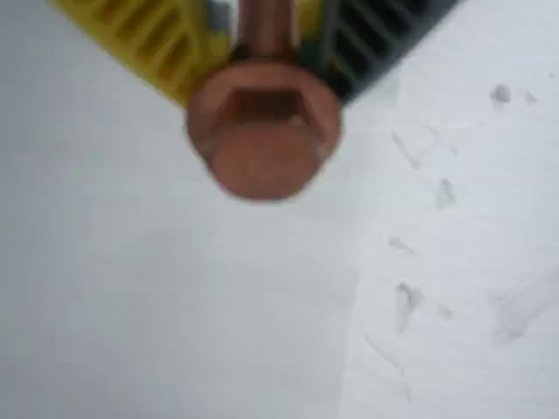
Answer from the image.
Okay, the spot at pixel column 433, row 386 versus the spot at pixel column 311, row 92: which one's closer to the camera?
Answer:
spot at pixel column 311, row 92
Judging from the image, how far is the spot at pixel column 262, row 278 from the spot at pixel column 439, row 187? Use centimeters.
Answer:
10.9
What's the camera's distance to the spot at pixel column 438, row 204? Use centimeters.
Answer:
21.2
